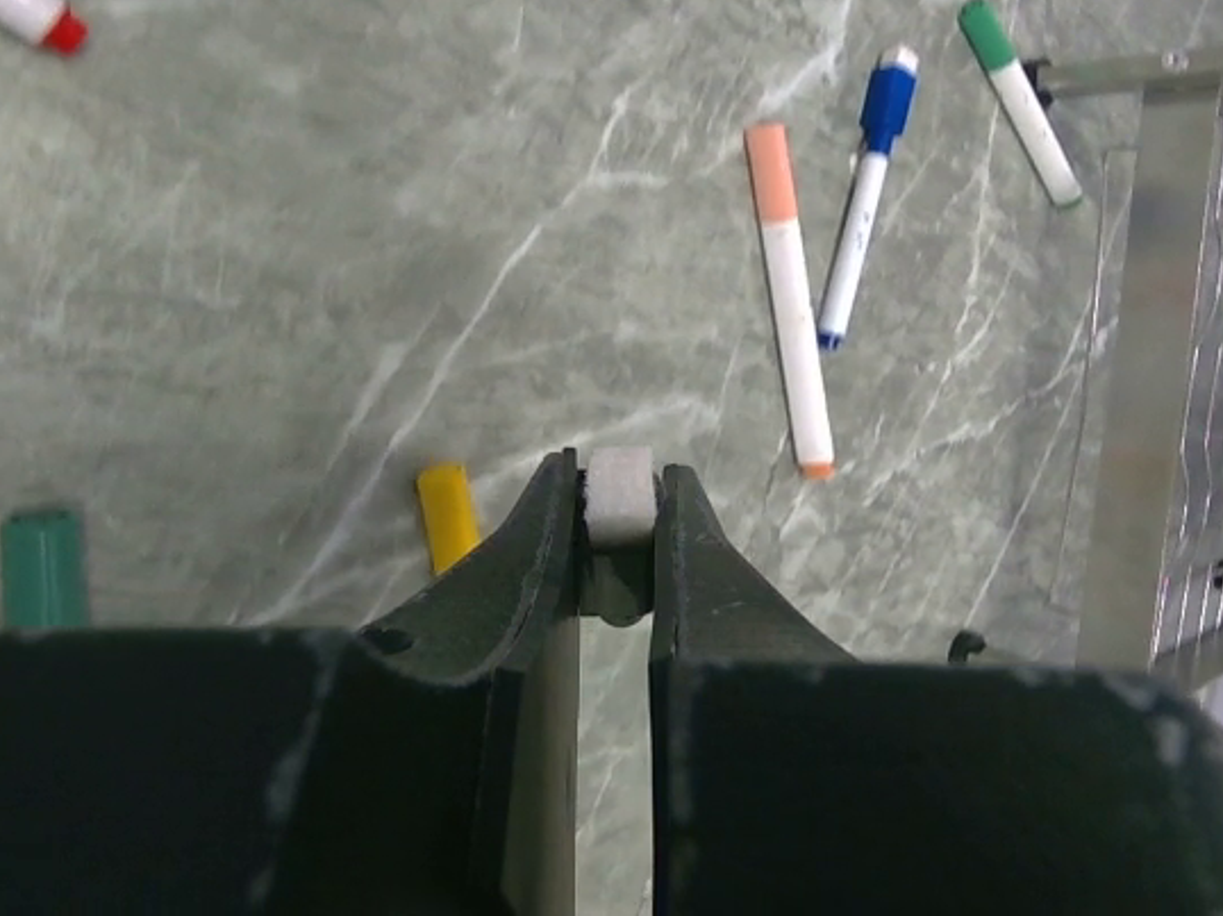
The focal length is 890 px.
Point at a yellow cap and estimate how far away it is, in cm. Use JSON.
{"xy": [442, 517], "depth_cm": 21.9}
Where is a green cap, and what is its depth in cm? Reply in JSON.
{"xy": [42, 567], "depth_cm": 16.3}
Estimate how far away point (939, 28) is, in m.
0.349
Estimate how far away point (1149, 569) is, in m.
0.363
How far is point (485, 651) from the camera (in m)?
0.073
